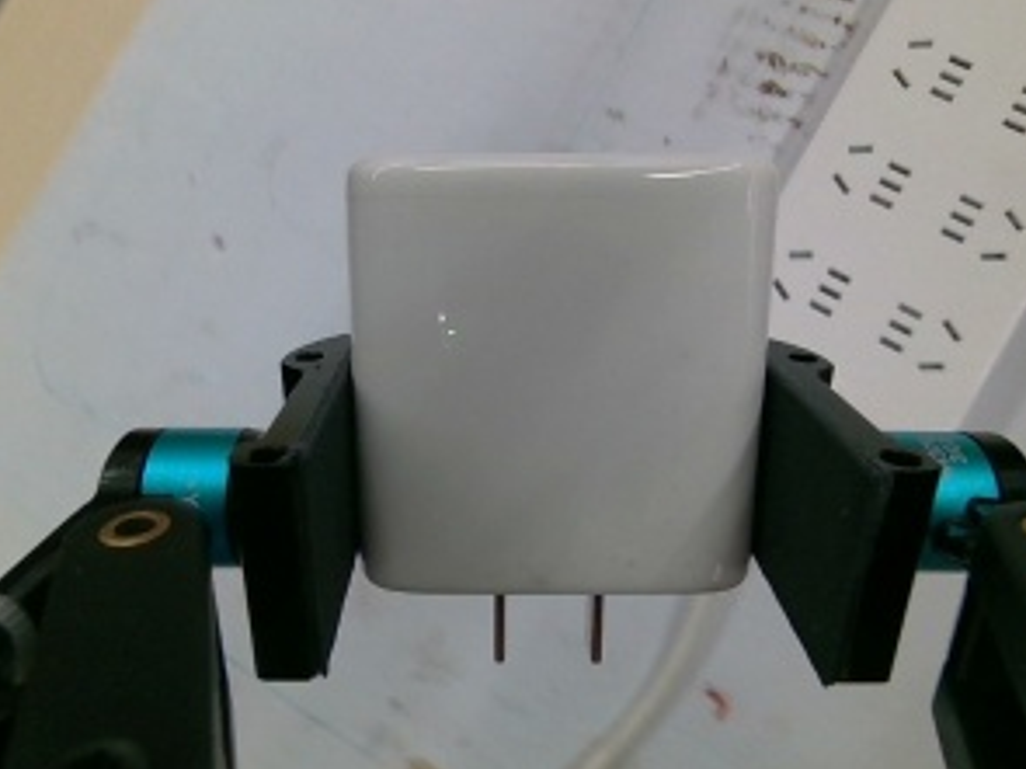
Input: To keep the power strip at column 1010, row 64 in view, which half of the photo should you cover, the right or left?
1: right
2: left
Output: 2
Input: Would a small pan to the right move the power strip closer to the edge of the picture?
1: no
2: yes
Output: 1
Input: If you slide a card upward over the picture from the bottom, which of the power strip or the white charger block at column 565, row 273 disappears sooner?
1: the white charger block
2: the power strip
Output: 1
